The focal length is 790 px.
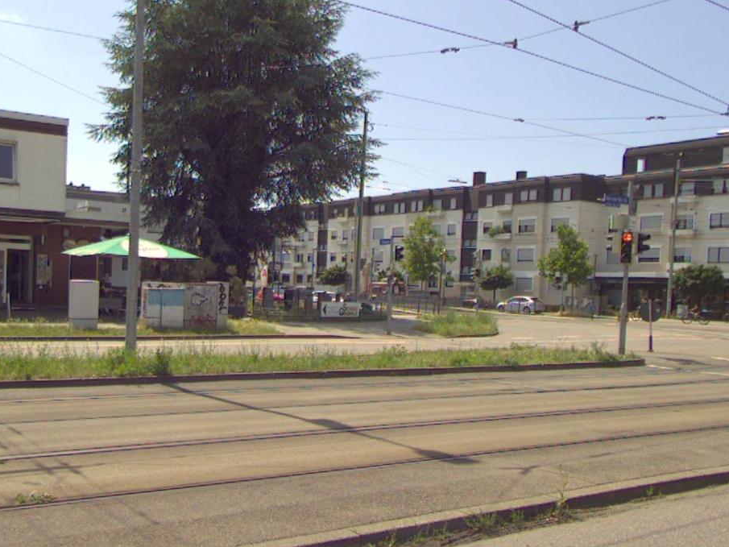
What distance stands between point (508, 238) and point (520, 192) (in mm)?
4498

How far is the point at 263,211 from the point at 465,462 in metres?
35.4

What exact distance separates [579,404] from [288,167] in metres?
28.8

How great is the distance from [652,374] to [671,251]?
69.1 meters

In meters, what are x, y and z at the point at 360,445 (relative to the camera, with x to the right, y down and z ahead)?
(-0.05, 1.52, 7.38)

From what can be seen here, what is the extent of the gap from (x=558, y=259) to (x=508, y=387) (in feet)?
192

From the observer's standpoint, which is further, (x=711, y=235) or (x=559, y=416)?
(x=711, y=235)

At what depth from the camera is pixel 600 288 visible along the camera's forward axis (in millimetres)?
73891

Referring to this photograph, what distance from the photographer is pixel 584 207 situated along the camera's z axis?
8084 centimetres

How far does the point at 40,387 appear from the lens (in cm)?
964

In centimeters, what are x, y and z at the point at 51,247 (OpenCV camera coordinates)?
(-1261, -106, 3048)

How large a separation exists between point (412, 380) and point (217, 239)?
25037 mm

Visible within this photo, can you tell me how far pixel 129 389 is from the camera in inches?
391

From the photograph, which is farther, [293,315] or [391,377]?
[293,315]

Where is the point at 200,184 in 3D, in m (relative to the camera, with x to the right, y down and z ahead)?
(-8.18, -4.31, 38.93)

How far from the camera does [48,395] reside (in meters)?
8.94

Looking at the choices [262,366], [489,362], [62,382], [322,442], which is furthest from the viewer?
[489,362]

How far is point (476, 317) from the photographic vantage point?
1401 inches

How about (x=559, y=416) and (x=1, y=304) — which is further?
(x=1, y=304)

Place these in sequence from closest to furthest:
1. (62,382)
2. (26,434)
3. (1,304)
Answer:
(26,434) → (62,382) → (1,304)

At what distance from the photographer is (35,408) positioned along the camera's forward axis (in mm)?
8134

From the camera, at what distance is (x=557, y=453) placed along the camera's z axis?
7.52m

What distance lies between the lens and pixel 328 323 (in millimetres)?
28369
